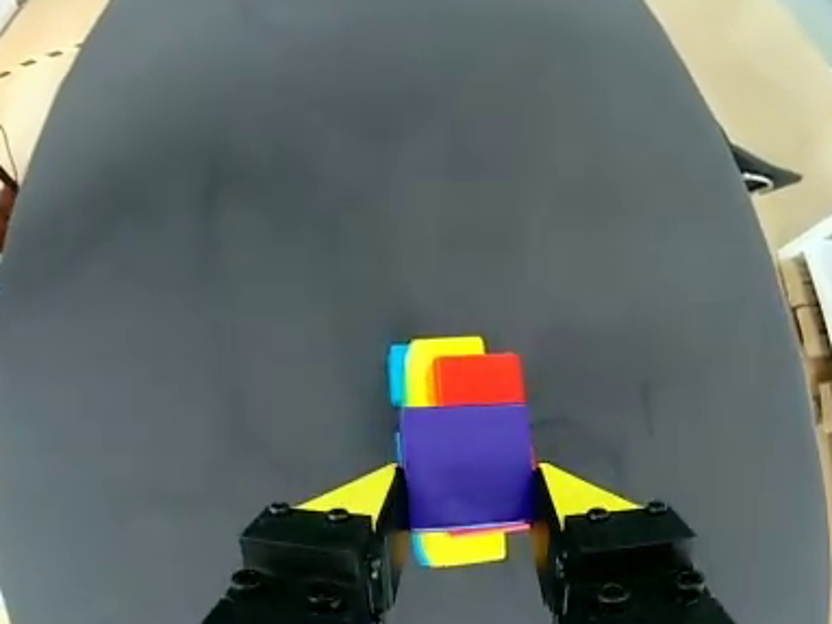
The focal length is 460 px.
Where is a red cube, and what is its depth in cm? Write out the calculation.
Position in the image: (463, 379)
Opposite edges: (435, 383), (522, 377)
Apparent span = sqrt((522 - 435)^2 + (383 - 377)^2) = 87 px
Actual span: about 2.9 cm
Distance = focal length * actual span / apparent span = 460 * 2.9 / 87 = 15.3 cm
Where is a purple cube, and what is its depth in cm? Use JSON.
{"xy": [468, 455], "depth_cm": 11.6}
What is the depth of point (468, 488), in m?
0.111
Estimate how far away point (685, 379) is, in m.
0.304
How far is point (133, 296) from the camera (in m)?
0.238
